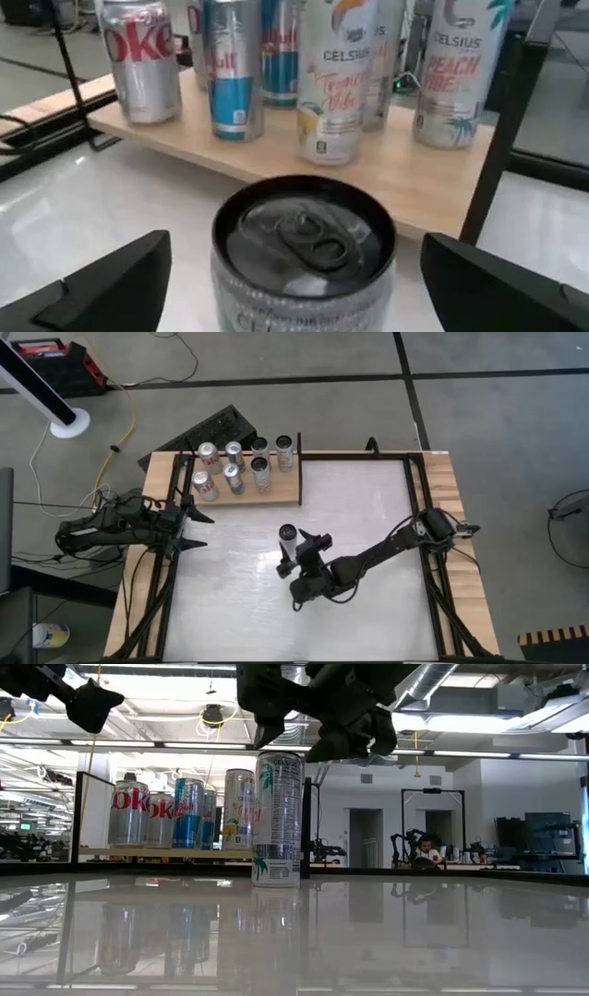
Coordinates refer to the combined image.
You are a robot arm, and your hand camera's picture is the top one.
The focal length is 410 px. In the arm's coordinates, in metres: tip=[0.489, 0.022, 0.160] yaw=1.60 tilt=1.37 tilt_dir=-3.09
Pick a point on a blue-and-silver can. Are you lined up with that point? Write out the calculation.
Blue-and-silver can: pixel (230, 61)
Spot straight below the gripper: (303, 287)
Offset right in the picture ≈ -0.041 m
Offset up in the picture ≈ 0.267 m
Picture right, in the arm's axes = (cos(yaw), sin(yaw)) = (cos(1.60), sin(1.60)) = (-0.029, 1.000)
Picture up, in the arm's axes = (-sin(yaw), cos(yaw)) = (-1.000, -0.029)
Move = offset right × picture right + offset up × picture up = -0.041 × (-0.029, 1.000) + 0.267 × (-1.000, -0.029) = (-0.266, -0.049) m
Goal = tip + move = (0.489, 0.022) + (-0.266, -0.049) = (0.223, -0.027) m
Length of the move = √((-0.266)² + (-0.049)²) = 0.270 m
Lined up (within 0.02 m)? 0.270 ≥ 0.02, so no
